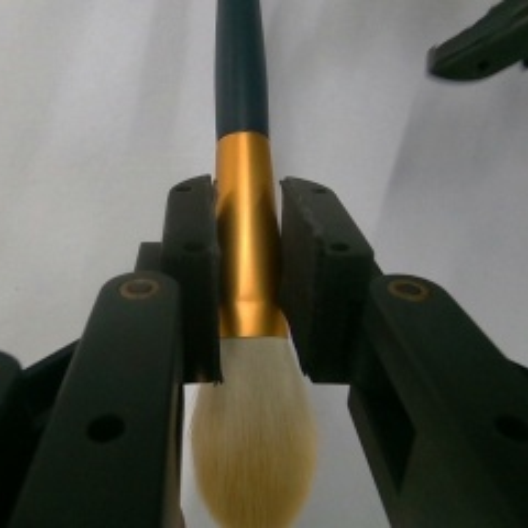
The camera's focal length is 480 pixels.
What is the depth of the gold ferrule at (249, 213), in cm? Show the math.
Actual size: about 4.3 cm
Opposite edges: (246, 132), (254, 334)
Apparent size = sqrt((254 - 246)^2 + (334 - 132)^2) = 202 px
Depth = focal length * actual size / apparent size = 480 * 4.3 / 202 = 10.2 cm
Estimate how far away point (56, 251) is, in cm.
16.7
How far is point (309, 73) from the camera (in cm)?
17.2
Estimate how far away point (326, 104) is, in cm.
17.2
